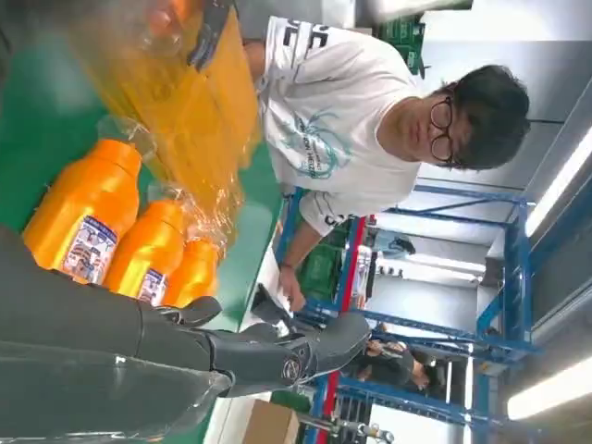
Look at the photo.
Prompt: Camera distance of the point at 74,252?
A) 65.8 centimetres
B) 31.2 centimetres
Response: B

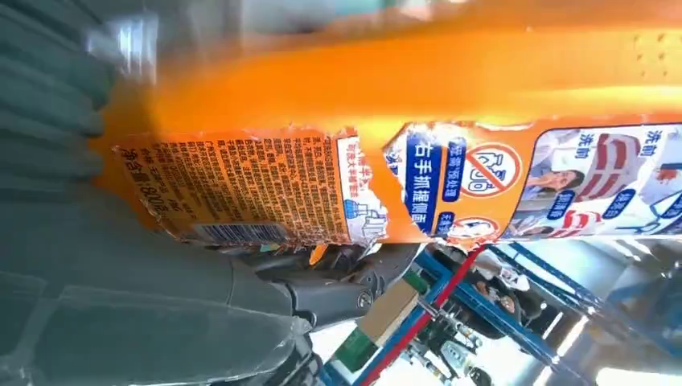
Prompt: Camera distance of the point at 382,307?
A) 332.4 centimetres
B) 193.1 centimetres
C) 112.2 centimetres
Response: C

